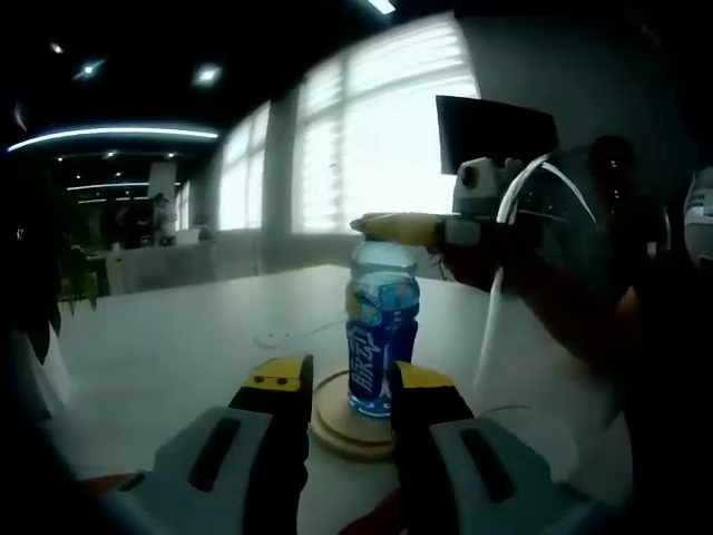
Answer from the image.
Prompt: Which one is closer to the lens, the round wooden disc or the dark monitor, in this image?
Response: It's the round wooden disc.

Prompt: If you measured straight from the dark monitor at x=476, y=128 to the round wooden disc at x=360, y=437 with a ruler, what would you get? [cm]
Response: About 109.6 cm, straight-line.

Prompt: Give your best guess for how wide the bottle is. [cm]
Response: Around 6.5 cm across.

